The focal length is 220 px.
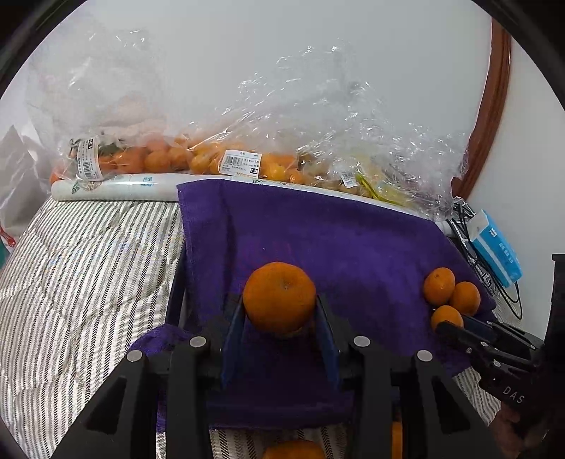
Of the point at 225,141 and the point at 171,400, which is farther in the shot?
the point at 225,141

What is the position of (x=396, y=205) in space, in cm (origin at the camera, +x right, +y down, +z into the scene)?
(17.7, -5.8, 28.5)

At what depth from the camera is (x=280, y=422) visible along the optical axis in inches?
3.12

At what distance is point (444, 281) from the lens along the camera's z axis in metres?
0.17

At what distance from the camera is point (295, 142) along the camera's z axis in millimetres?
304

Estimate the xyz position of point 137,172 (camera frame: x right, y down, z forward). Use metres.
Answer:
(-0.182, -0.094, 0.228)

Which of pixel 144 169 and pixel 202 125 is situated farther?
pixel 202 125

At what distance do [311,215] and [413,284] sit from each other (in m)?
0.14

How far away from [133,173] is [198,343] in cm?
24.9

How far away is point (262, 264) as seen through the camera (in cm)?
18.8

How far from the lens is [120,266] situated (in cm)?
15.5

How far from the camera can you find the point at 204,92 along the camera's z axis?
25.5cm

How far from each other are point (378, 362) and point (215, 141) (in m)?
0.32

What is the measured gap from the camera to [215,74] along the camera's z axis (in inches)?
9.39

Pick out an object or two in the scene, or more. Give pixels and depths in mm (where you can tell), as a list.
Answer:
- striped quilt (81, 268)
- purple towel (335, 240): 234 mm
- mandarin (279, 297): 104 mm

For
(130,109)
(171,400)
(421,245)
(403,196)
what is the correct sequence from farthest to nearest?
(403,196) → (421,245) → (130,109) → (171,400)

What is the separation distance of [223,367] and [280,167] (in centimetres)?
25.7

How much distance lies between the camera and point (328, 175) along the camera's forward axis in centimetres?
29.1
